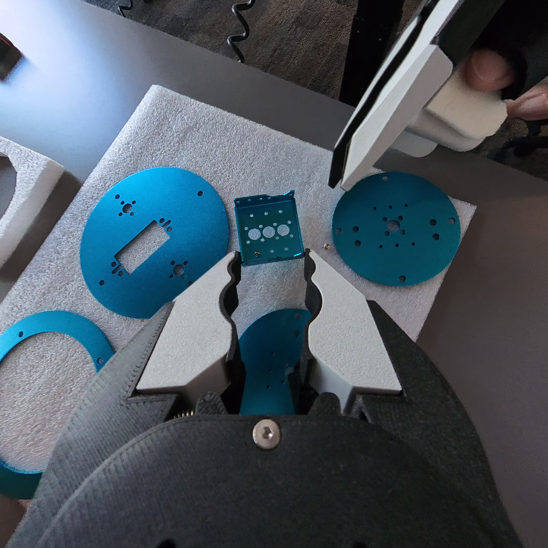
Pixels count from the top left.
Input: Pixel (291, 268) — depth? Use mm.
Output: 159
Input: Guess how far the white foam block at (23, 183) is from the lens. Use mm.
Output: 190
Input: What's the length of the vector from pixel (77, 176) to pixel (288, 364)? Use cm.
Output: 23.7
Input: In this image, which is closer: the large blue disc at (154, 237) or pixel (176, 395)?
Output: pixel (176, 395)
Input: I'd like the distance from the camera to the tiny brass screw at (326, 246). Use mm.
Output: 157
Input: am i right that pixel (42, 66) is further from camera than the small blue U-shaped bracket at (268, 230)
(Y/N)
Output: Y.
